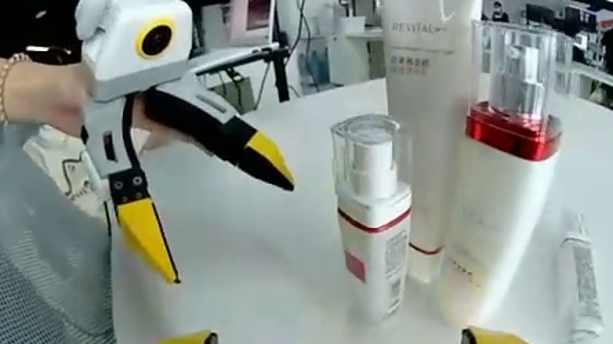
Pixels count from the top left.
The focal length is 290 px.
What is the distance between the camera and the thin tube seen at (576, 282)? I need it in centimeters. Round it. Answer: approximately 14 centimeters
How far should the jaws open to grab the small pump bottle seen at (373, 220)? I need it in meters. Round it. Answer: approximately 0.03 meters
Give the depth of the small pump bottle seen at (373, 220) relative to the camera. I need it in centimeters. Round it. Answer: approximately 12 centimeters
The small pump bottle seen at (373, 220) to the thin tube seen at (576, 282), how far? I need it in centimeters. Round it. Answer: approximately 15 centimeters
